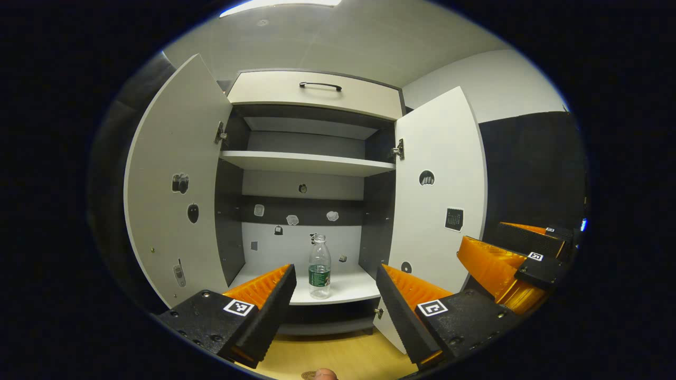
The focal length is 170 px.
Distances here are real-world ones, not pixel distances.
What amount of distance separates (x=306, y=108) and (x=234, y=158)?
0.24m

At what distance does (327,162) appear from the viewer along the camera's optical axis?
0.43 m

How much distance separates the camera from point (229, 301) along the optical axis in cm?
6.4

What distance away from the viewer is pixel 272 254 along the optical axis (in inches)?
23.41

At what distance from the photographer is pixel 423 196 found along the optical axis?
0.33 m

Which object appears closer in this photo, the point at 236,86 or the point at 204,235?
the point at 204,235

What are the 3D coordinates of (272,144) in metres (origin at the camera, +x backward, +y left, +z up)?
(-0.600, 0.257, 0.213)

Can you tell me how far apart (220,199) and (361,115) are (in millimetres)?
467

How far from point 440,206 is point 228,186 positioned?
0.55 m

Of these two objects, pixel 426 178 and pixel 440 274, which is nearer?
pixel 440 274

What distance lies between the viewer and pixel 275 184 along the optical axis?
60.8 centimetres

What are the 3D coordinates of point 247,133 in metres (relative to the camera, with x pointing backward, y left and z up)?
(-0.532, 0.339, 0.251)

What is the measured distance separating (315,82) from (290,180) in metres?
0.41

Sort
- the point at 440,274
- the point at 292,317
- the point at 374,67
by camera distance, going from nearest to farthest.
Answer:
the point at 440,274 < the point at 292,317 < the point at 374,67

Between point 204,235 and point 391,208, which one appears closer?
point 204,235

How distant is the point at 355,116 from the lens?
1.415 ft

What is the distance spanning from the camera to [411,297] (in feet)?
0.27

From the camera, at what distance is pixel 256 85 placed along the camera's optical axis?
33.4 cm

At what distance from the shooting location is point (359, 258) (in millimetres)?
667

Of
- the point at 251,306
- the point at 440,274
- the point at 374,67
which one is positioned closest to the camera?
the point at 251,306

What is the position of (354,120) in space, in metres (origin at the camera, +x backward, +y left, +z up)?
(-0.459, -0.048, 0.245)

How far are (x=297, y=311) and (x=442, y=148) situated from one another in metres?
0.77

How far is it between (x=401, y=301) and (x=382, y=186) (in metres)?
0.48
